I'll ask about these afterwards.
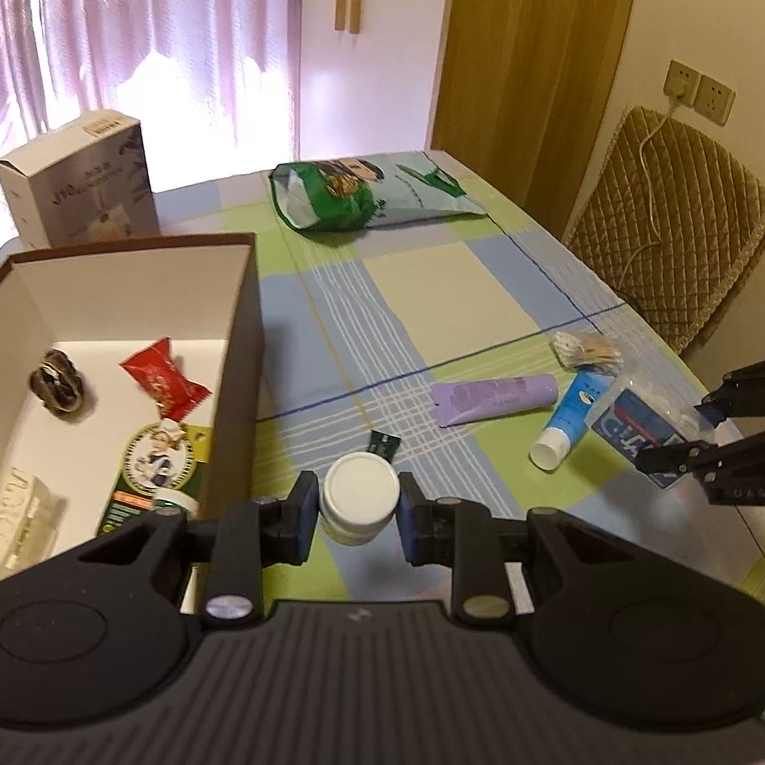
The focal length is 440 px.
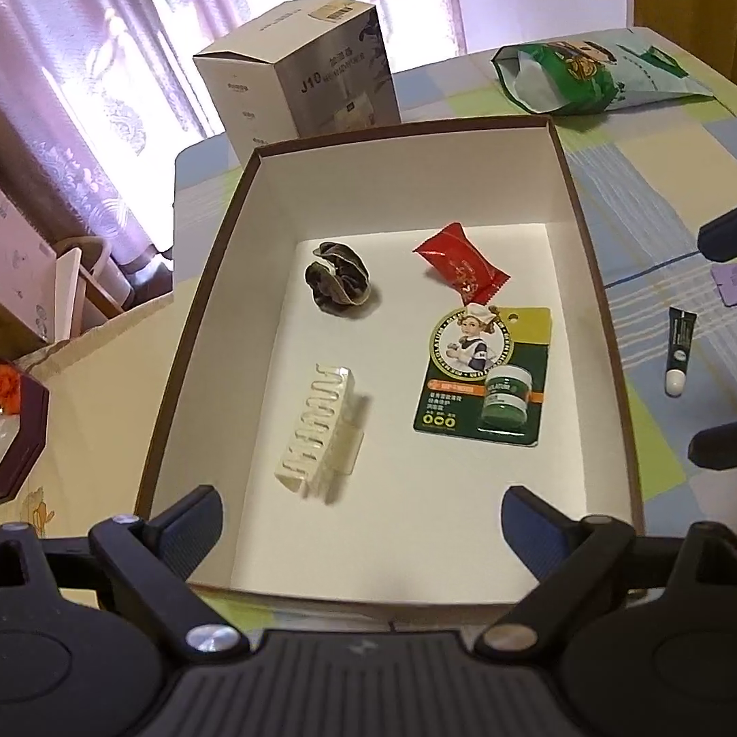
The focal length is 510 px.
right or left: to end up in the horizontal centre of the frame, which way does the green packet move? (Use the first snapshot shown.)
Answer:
Right
